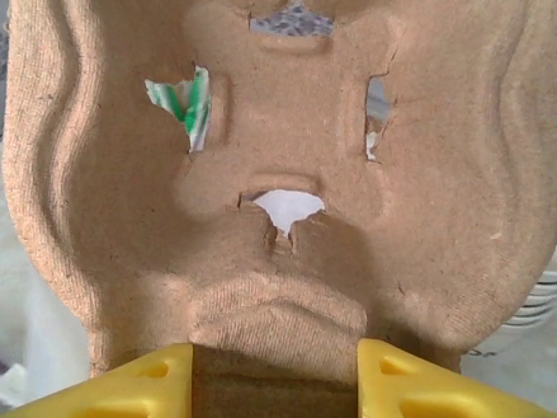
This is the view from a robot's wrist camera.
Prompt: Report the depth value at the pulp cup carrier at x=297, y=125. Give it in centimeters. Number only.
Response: 13.0

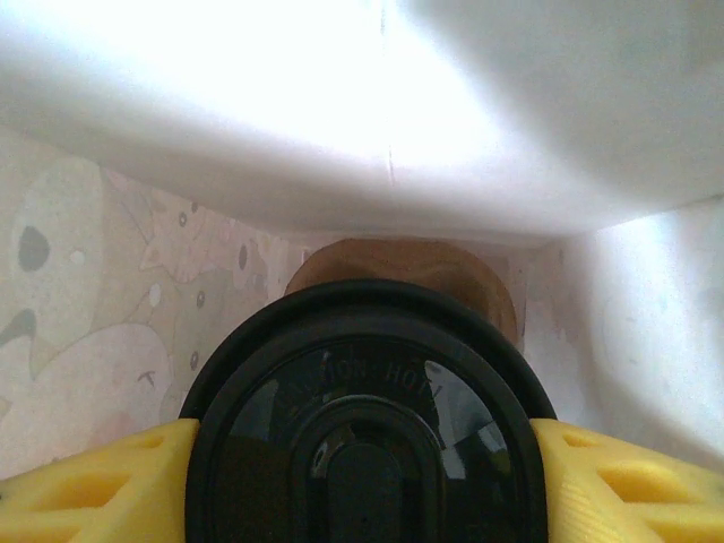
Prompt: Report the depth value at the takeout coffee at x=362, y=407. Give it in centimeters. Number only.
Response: 8.4

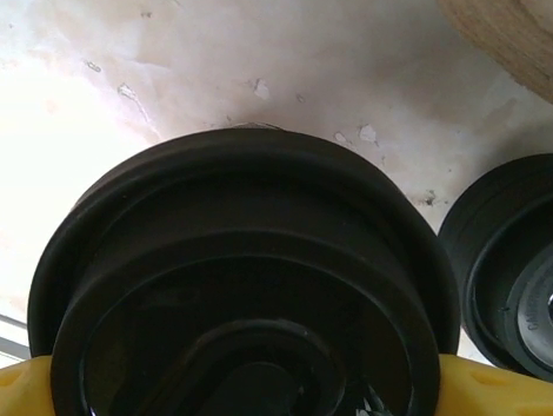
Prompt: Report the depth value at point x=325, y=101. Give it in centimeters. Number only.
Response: 19.0

